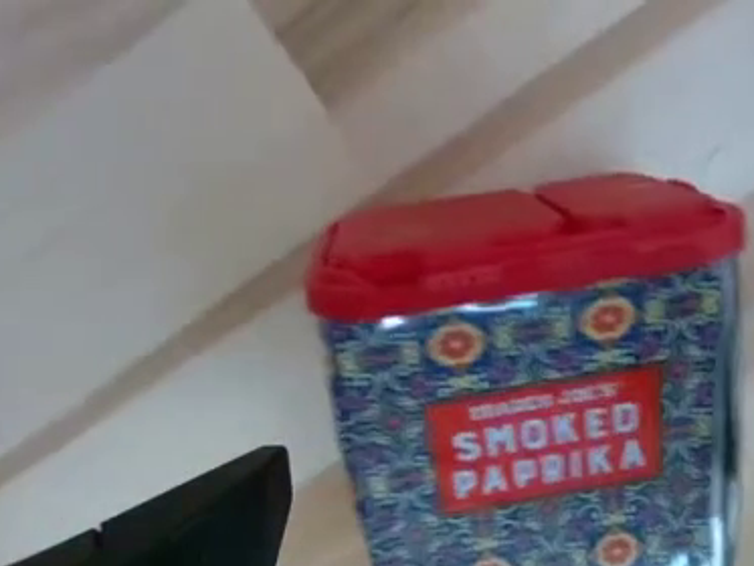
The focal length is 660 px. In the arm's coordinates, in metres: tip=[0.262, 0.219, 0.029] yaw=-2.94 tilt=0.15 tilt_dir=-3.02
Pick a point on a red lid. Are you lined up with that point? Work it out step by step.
Red lid: pixel (514, 241)
Going straight down, the gripper lands at: (537, 477)
Offset right in the picture ~ -0.005 m
Offset up in the picture ~ 0.040 m
Picture right, in the arm's axes = (cos(yaw), sin(yaw)) = (cos(-2.94), sin(-2.94)) = (-0.980, -0.200)
Picture up, in the arm's axes = (-sin(yaw), cos(yaw)) = (0.200, -0.980)
Move = offset right * picture right + offset up * picture up = -0.005 * (-0.980, -0.200) + 0.040 * (0.200, -0.980) = (0.013, -0.038) m
Goal = tip + move = (0.262, 0.219) + (0.013, -0.038) = (0.275, 0.181) m
Distance to move = sqrt(0.013**2 + (-0.038)**2) = 0.040 m
Lined up (within 0.02 m)? 0.040 >= 0.02, so no
